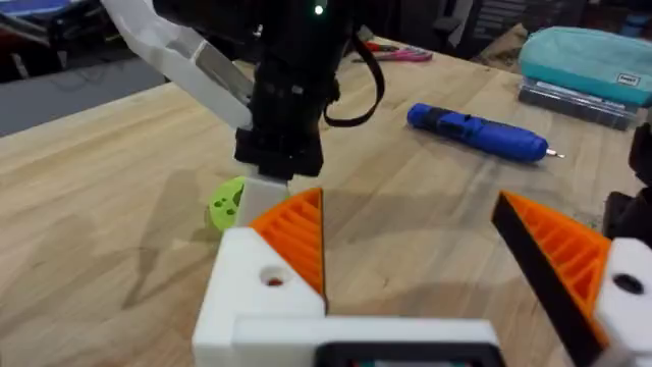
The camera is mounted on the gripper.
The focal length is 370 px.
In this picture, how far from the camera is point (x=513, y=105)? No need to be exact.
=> 71 cm
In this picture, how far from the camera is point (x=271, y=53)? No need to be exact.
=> 24 cm
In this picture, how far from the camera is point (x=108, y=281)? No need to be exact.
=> 34 cm
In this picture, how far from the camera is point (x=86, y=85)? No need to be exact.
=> 134 cm
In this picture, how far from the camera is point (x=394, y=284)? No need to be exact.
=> 36 cm
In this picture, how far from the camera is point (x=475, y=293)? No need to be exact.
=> 36 cm
